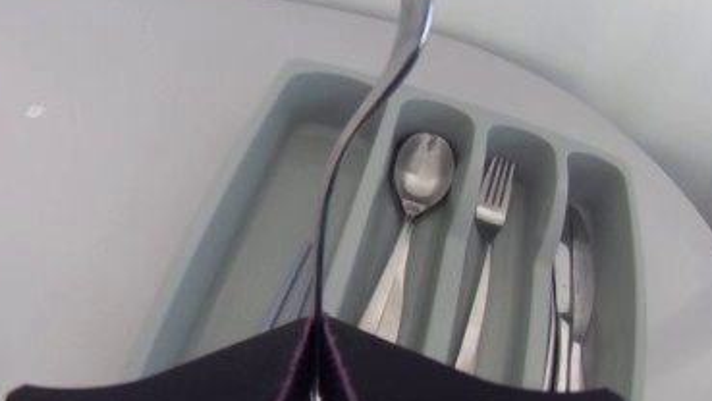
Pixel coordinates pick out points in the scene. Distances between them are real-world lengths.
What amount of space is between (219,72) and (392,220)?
227 millimetres

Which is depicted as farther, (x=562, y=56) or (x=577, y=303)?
(x=562, y=56)

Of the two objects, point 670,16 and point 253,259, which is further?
point 670,16

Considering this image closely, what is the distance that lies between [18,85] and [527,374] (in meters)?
0.55

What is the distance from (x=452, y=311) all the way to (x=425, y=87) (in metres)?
0.24

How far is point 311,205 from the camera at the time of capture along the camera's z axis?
1.034 ft

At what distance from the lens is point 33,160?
31.2 cm

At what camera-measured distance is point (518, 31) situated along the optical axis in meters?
0.46

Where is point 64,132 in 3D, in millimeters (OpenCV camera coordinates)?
(-265, -65, 335)

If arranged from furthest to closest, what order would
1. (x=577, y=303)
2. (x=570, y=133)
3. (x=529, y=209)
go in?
(x=570, y=133) → (x=529, y=209) → (x=577, y=303)

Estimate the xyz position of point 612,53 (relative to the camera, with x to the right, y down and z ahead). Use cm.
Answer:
(30.9, -17.6, 43.9)

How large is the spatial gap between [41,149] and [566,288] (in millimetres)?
453

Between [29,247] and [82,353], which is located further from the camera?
[29,247]

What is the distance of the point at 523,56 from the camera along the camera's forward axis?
0.48 m

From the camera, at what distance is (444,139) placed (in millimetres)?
328

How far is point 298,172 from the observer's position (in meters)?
0.33

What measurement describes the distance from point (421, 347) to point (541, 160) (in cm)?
16.9

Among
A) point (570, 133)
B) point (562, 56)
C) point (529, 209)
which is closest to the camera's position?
point (529, 209)

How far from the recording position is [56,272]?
258mm

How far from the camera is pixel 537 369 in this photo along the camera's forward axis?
237 millimetres

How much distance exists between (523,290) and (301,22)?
36.4 centimetres

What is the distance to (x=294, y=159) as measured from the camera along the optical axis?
0.34m

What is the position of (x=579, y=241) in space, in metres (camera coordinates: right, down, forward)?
(0.180, 0.032, 0.319)
